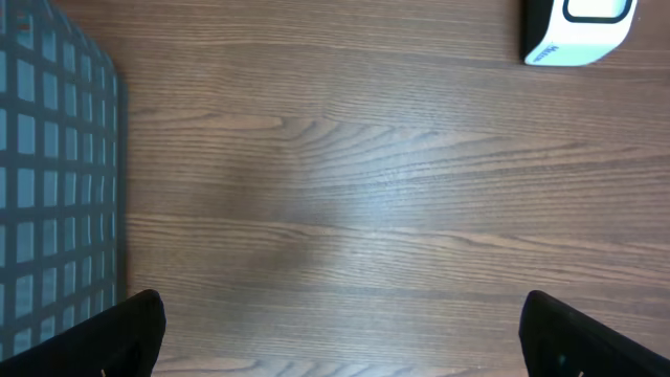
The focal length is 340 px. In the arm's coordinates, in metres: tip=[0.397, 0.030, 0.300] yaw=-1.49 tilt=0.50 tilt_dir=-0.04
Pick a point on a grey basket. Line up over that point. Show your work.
Grey basket: pixel (61, 85)
Spot straight below the gripper: (318, 227)
Error right in the picture ≈ -0.205 m
Error up in the picture ≈ 0.121 m
Picture right, in the arm's axes = (cos(yaw), sin(yaw)) = (cos(-1.49), sin(-1.49)) = (0.081, -0.997)
Picture up, in the arm's axes = (-sin(yaw), cos(yaw)) = (0.997, 0.081)
Move = error right × picture right + error up × picture up = -0.205 × (0.081, -0.997) + 0.121 × (0.997, 0.081) = (0.104, 0.214) m
New position = tip + move = (0.397, 0.030) + (0.104, 0.214) = (0.501, 0.244) m
Distance to move = √(0.104² + 0.214²) = 0.238 m
Lined up before moving (within 0.02 m)? 0.238 ≥ 0.02, so no
